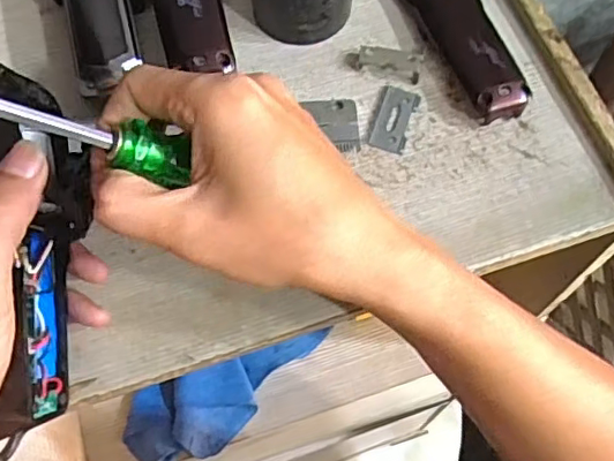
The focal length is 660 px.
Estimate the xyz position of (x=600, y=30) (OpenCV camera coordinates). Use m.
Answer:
(0.343, -0.234, 0.767)

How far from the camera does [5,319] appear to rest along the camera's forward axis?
0.26 meters

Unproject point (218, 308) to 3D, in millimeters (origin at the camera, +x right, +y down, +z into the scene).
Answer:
(-44, 39, 326)

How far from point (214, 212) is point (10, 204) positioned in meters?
0.08

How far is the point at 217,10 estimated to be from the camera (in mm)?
354

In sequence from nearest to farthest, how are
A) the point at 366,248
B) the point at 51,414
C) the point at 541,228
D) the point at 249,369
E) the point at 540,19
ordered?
the point at 366,248 → the point at 51,414 → the point at 541,228 → the point at 540,19 → the point at 249,369

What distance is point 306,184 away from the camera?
0.25 meters

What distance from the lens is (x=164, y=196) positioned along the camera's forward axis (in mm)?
255

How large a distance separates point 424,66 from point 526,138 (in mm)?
71

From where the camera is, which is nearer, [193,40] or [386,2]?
[193,40]

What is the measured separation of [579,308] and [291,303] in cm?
82.0

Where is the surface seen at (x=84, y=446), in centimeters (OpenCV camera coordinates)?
(-18.9, 18.4, 55.8)

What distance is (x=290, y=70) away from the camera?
0.38m

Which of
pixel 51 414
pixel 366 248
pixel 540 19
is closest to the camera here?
pixel 366 248

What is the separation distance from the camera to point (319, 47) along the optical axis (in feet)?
1.26

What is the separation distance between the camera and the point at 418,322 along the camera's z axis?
0.27 metres

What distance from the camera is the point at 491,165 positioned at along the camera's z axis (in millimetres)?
351

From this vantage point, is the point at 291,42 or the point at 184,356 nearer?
the point at 184,356

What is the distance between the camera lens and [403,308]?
0.862 feet

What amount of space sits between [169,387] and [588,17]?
61.5cm

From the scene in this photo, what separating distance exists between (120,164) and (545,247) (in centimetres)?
21.2

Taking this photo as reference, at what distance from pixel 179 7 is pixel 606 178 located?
0.24m

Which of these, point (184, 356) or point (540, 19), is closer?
point (184, 356)
